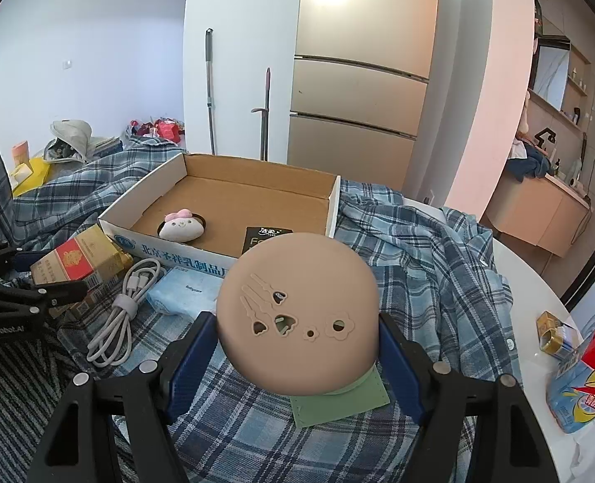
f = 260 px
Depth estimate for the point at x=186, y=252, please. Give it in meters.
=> about 0.204 meters
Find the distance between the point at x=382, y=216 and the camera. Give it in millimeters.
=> about 328 millimeters
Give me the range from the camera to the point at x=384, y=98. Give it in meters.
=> about 0.820 meters
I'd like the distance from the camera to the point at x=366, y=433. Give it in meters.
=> about 0.125 meters
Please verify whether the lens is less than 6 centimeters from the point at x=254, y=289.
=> no
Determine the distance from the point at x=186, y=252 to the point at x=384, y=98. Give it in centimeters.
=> about 93.3 centimeters
